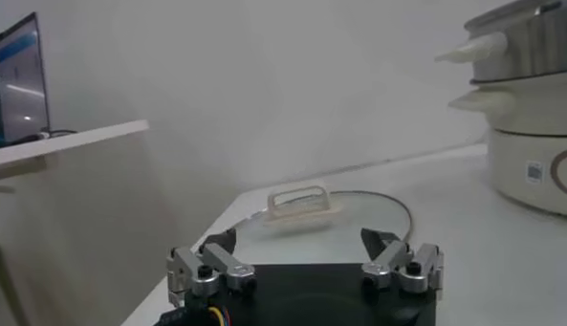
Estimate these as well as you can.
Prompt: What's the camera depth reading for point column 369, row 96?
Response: 67.2 cm

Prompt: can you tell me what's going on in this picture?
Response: a two-fingered gripper faces a white tabletop with a clear lid lying on it, a pale cooking pot on the right and a screen on a shelf at the left.

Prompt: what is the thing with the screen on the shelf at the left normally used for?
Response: it's used for showing stuff from a computer, like documents or web pages.

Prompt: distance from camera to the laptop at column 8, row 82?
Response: 70.4 cm

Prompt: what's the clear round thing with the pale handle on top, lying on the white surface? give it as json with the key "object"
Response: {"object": "glass lid"}

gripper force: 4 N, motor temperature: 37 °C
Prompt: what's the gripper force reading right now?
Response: it's 4 N

